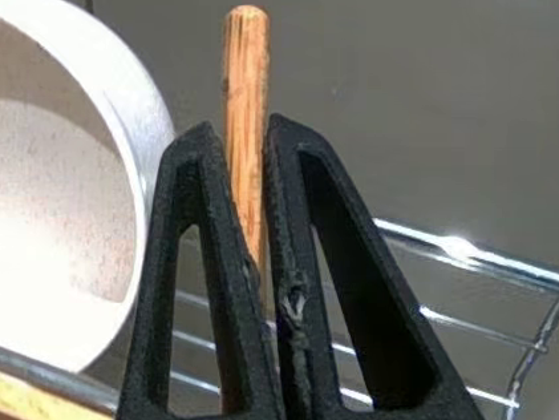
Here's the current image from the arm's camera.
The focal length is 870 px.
Input: Could you estimate how far the spot at pixel 21,362 is from the camera? Measure in meters.
Output: 0.239
Input: Looking at this photo, what's the depth of the spot at pixel 166,65? Measure in meters.
Output: 0.386
Input: Work out how far the spot at pixel 105,162 is from the spot at pixel 76,213. Measure in meters.
Output: 0.024
Input: What's the distance from my viewpoint to the spot at pixel 530,31? Measure in meters.
Output: 0.309
Input: Where along the depth axis is the spot at pixel 41,294, counting from the camera? Measure in meters.
Output: 0.290
Input: Guess how far the spot at pixel 105,162 is from the lens. Measure in meters.
Output: 0.273
